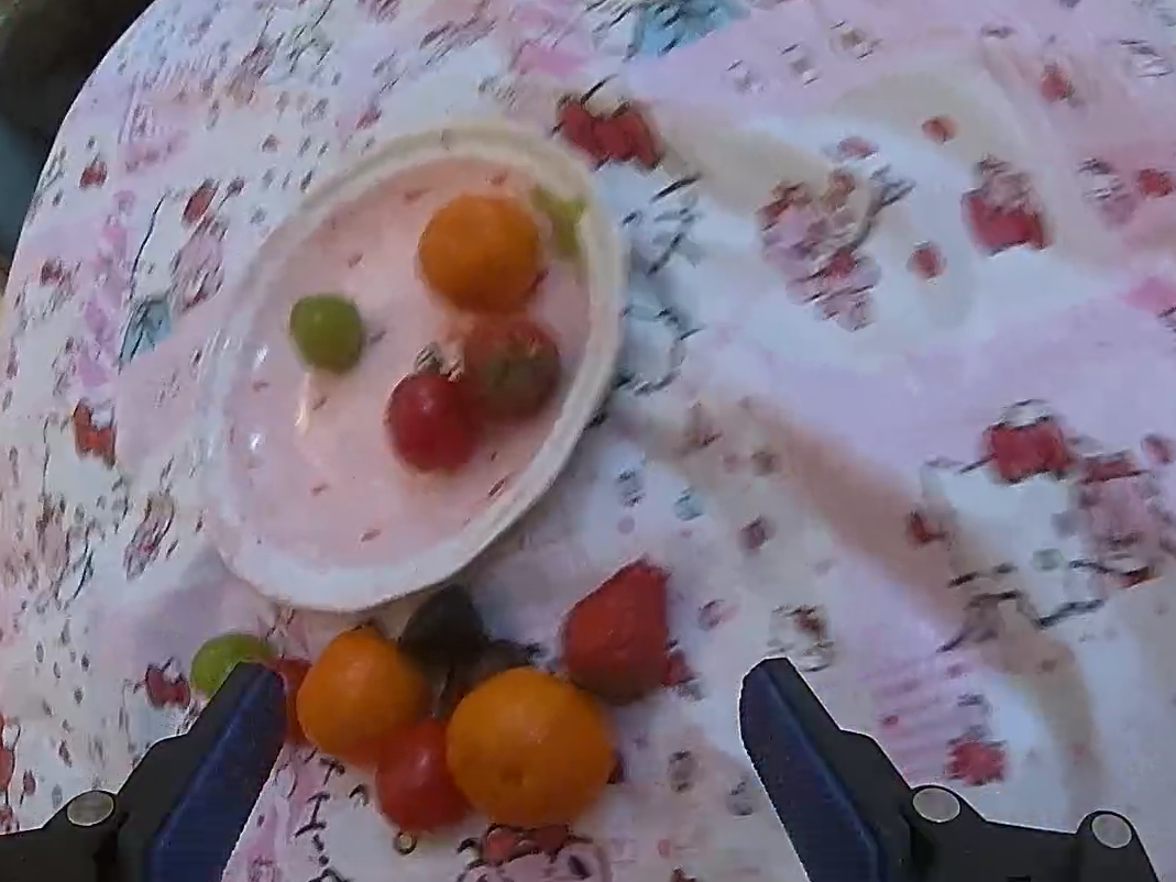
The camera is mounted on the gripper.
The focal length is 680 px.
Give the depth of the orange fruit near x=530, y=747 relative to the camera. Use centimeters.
15.4 cm or so.
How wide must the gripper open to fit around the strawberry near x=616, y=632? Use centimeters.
I'd say 2.8 cm.
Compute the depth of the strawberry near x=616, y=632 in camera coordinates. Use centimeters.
The depth is 16.6 cm.
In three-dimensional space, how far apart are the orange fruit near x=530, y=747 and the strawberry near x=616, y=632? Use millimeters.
Straight line: 36 mm.
